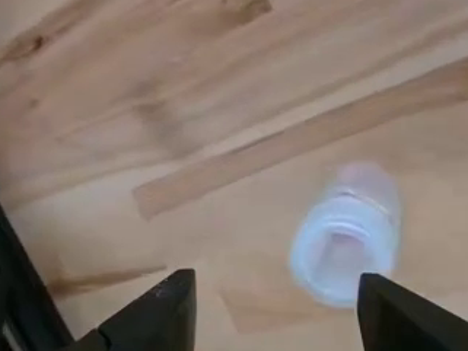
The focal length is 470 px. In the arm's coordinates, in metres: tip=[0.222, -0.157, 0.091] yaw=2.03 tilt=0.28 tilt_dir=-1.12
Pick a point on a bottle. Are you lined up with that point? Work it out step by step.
Bottle: pixel (344, 246)
Going straight down, the gripper lands at: (309, 237)
Offset right in the image ≈ 0.011 m
Offset up in the image ≈ -0.002 m
Image right, in the arm's axes = (cos(yaw), sin(yaw)) = (cos(2.03), sin(2.03)) = (-0.443, 0.896)
Image up, in the arm's axes = (-sin(yaw), cos(yaw)) = (-0.896, -0.443)
Move = offset right * image right + offset up * image up = 0.011 * (-0.443, 0.896) + (-0.002) * (-0.896, -0.443) = (-0.003, 0.011) m
New position = tip + move = (0.222, -0.157) + (-0.003, 0.011) = (0.219, -0.146) m
Length of the move = sqrt((-0.003)^2 + 0.011^2) = 0.011 m
Lined up (within 0.02 m)? 0.011 < 0.02, so yes
